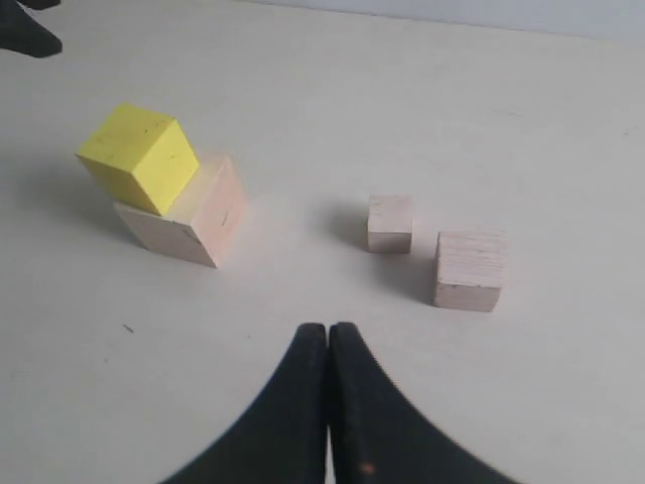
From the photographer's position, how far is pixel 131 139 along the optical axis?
397mm

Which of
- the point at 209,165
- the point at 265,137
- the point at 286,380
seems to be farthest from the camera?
the point at 265,137

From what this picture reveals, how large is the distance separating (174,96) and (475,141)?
0.369 metres

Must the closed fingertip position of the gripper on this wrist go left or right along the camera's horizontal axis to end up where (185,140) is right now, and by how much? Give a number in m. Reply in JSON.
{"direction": "left", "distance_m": 0.118}

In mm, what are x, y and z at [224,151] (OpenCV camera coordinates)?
(-111, -82, 569)

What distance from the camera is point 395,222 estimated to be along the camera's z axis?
0.446 metres

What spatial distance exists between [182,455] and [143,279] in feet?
0.562

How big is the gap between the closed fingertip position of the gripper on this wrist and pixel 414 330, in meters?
0.327

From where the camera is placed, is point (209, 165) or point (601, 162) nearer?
point (209, 165)

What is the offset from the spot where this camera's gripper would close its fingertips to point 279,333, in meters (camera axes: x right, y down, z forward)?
(-0.039, 0.065, 0.325)

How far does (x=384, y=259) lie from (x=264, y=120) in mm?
233

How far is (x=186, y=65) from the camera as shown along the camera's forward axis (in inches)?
25.91

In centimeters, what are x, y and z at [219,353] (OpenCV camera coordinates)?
(-9.0, 11.6, 44.3)

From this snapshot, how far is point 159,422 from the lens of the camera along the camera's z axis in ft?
1.370

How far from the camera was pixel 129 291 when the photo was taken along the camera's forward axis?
48.8 cm

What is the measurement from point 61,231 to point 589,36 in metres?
0.637

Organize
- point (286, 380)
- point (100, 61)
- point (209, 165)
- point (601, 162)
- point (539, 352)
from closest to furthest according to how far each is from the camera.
1. point (286, 380)
2. point (539, 352)
3. point (209, 165)
4. point (601, 162)
5. point (100, 61)

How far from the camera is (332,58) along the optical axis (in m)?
0.631

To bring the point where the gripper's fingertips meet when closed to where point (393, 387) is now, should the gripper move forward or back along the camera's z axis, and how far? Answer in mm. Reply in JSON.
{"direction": "back", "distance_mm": 33}

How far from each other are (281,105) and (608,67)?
1.228ft

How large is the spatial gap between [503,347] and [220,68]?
1.558 feet

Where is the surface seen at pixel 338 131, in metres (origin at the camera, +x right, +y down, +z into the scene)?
(0.020, -0.104, 0.564)

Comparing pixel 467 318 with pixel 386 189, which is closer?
pixel 467 318

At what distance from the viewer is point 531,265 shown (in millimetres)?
450

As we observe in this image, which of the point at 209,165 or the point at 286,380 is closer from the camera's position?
the point at 286,380

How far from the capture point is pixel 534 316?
1.397ft

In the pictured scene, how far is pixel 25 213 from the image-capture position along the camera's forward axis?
556mm
